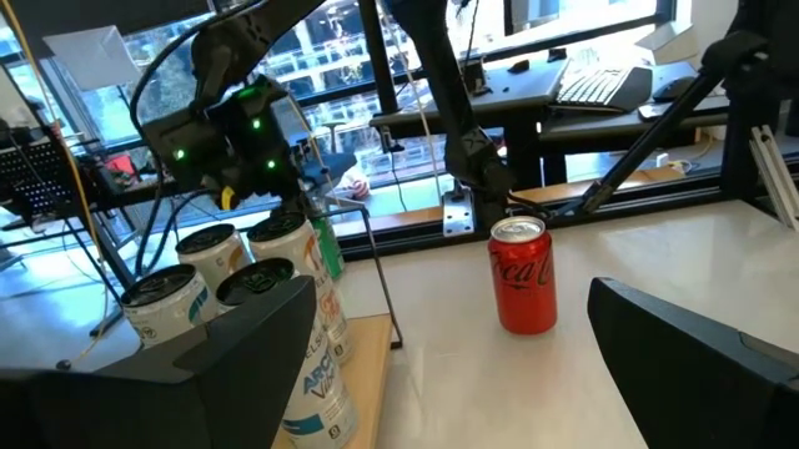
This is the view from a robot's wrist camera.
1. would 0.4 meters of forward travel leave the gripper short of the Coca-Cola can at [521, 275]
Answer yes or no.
no
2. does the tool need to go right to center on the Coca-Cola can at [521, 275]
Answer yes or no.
yes
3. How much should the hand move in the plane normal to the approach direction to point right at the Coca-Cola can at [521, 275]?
right 0.108 meters, then down 0.128 meters
